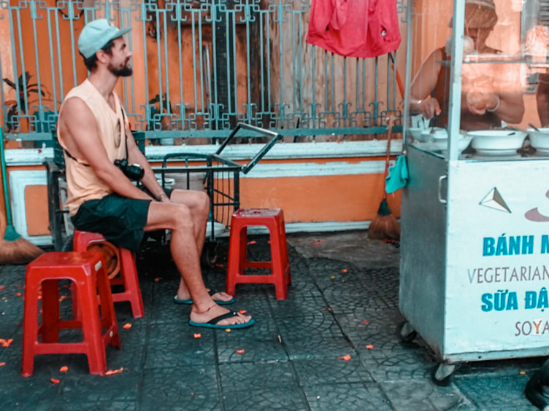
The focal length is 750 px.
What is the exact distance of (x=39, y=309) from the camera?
16.3 ft

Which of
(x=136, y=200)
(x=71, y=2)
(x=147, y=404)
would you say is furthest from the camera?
(x=71, y=2)

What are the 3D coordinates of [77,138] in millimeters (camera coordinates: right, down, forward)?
(-1134, -390, 4398)

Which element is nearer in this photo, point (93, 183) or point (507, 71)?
point (507, 71)

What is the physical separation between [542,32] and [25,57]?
7.10m

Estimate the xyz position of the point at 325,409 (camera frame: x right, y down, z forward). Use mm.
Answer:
(242, 958, 3482)

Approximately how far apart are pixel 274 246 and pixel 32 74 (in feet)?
16.8

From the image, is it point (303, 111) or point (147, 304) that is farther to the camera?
point (303, 111)

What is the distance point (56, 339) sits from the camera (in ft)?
14.0

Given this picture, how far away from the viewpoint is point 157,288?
541 cm

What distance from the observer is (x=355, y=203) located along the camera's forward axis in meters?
6.86

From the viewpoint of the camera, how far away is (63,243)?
5518 mm

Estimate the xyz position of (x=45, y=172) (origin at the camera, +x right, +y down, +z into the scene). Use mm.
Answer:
(-1896, -276, 6333)

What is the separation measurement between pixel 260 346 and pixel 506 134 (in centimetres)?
180

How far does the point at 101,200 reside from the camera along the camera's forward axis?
4555mm

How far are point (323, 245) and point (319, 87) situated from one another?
2435 mm

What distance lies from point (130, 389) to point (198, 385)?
1.09 ft

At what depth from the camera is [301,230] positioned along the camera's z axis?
6828 millimetres

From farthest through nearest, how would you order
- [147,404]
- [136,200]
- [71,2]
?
[71,2]
[136,200]
[147,404]

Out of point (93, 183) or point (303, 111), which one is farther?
point (303, 111)

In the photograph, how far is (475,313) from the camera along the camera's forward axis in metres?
3.64

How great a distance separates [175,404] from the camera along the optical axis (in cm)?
358

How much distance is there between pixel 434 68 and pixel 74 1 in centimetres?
373
